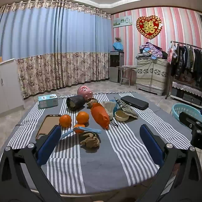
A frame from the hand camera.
Tell me which of the orange plastic bag at [99, 115] and the black case at [134, 102] is more distant from the lens. -> the black case
Estimate the camera's range to the pink piggy bank at [84, 92]. Report lengths in millimeters. -> approximately 512 mm
The blue face mask at [89, 130] from the phone case at [47, 125], distance (millimeters)? -> approximately 178 mm
What is the distance between the camera and the black speaker at [75, 102] (millimeters)? -> approximately 411 mm
Which is nearer in depth, the phone case at [47, 125] or the small cream bowl at [121, 115]? -> the phone case
